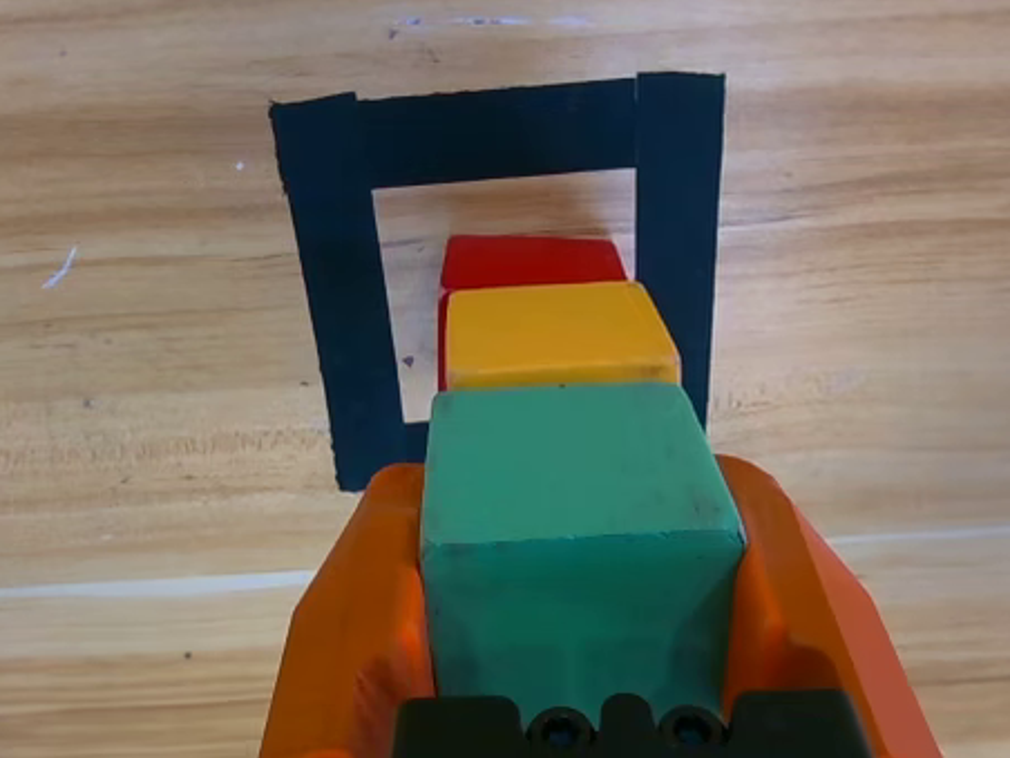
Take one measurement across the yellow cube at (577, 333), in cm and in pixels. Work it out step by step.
Actual span ≈ 3.8 cm
Opposite edges: (446, 338), (667, 331)
Apparent span = √((667 − 446)² + (338 − 331)²) = 221 px
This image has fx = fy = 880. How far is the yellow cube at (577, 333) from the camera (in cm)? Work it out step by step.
Distance = focal length × actual span ÷ apparent span = 880 × 3.8 ÷ 221 = 15.1 cm
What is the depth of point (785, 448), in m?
0.243
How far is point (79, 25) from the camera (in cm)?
18.8
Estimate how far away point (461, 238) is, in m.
0.212
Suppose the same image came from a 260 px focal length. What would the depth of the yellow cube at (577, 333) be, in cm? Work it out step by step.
Distance = focal length × actual span ÷ apparent span = 260 × 3.8 ÷ 221 = 4.5 cm
